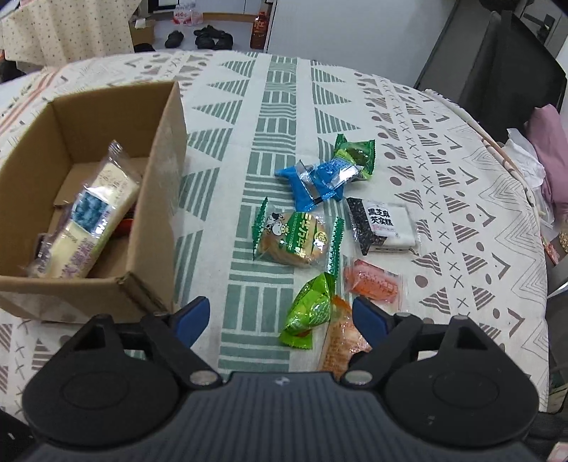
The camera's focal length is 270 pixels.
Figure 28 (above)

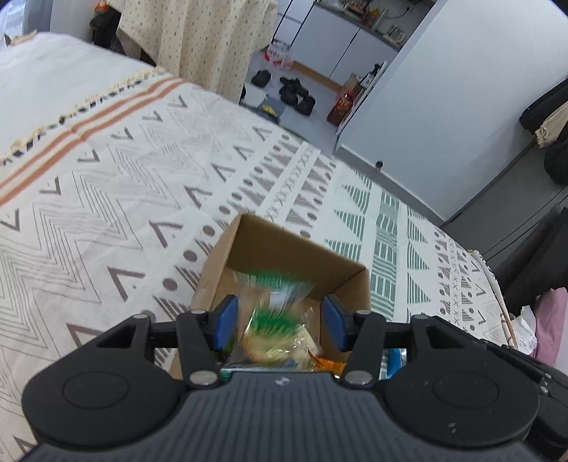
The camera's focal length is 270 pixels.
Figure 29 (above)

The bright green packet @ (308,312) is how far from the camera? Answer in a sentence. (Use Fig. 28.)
The range from the camera to the bright green packet @ (308,312) is 17.5 cm.
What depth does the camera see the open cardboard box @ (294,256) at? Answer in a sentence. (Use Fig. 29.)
The distance between the lens and the open cardboard box @ (294,256) is 27.5 cm.
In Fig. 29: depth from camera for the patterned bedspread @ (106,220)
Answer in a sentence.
The range from the camera to the patterned bedspread @ (106,220) is 27.5 cm.
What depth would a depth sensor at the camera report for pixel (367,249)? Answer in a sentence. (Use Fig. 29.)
The range from the camera to pixel (367,249) is 45.1 cm.
